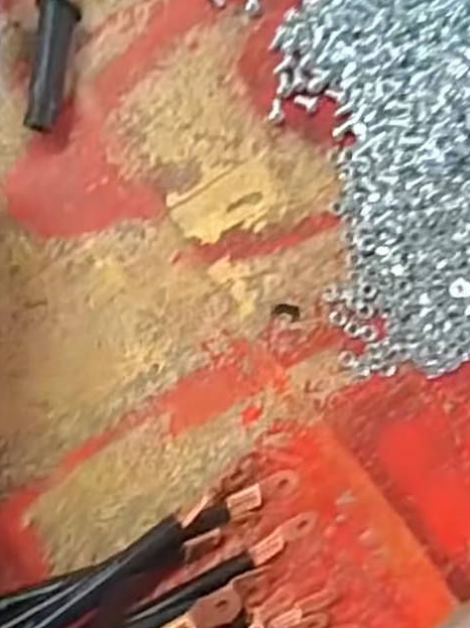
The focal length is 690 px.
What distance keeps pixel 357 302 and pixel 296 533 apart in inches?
4.42

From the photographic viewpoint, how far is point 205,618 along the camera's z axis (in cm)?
28.1

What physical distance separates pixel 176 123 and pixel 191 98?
0.015 m

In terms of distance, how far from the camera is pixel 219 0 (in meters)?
0.336

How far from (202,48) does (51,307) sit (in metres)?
0.149

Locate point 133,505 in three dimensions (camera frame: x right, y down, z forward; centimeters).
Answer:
(-4.9, 8.9, 32.8)

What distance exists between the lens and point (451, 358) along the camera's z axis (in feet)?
1.123

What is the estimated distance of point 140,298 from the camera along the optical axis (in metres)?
0.330

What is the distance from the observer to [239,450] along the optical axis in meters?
0.334

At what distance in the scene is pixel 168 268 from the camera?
0.332 meters

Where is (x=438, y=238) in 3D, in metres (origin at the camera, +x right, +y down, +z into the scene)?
(0.097, -0.037, 0.333)

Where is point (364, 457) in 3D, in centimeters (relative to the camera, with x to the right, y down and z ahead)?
(6.2, 6.9, 34.0)

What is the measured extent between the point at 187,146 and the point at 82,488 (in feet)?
0.561

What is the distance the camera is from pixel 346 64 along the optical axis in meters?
0.335

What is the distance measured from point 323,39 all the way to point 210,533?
242mm

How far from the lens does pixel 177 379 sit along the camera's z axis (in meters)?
0.330

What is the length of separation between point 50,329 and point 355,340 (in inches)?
5.79

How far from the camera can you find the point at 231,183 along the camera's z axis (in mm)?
337
